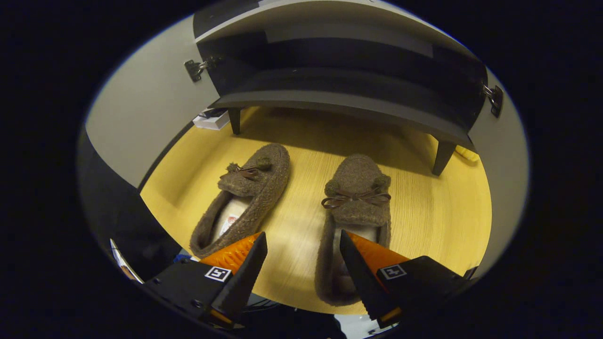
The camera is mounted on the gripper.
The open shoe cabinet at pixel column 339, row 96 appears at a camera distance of 17.7 centimetres.
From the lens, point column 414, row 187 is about 20.9 centimetres away.
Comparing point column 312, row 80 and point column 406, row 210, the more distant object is point column 312, row 80.
